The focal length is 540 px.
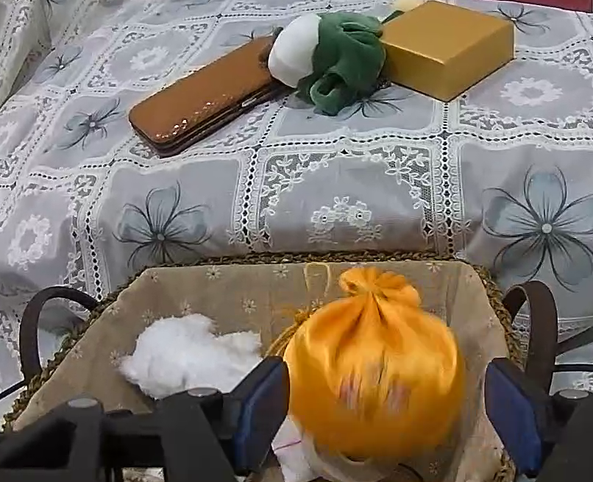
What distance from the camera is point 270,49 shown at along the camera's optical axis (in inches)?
16.08

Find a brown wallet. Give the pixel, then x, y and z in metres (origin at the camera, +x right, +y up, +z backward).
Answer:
(204, 96), at (-0.073, 0.110, -0.413)

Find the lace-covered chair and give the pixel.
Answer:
(524, 192)

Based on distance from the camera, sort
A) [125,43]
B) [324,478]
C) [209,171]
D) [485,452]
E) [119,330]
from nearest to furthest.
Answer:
[485,452]
[324,478]
[119,330]
[209,171]
[125,43]

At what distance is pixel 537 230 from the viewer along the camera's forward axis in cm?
28.2

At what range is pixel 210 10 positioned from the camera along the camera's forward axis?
59.3cm

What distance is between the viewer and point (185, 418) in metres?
0.090

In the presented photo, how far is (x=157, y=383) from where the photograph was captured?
0.994 ft

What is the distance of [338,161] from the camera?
33.7cm

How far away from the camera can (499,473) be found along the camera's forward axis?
17.2 cm

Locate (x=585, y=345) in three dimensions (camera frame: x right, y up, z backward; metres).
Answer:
(0.171, -0.064, -0.294)

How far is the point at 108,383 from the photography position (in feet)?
1.006

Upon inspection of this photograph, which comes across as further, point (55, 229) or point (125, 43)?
point (125, 43)

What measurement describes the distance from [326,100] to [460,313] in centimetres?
17.7

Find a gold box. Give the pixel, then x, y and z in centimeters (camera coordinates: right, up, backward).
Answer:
[450,45], at (10.6, 14.0, -36.3)

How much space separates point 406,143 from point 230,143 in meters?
0.126

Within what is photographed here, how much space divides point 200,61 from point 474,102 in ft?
0.878

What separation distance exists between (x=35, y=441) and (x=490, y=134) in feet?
1.010

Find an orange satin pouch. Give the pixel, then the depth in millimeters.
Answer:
(373, 376), 215 millimeters

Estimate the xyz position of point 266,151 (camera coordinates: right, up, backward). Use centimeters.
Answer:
(-2.0, 5.9, -35.9)

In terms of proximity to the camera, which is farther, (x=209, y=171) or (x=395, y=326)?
(x=209, y=171)
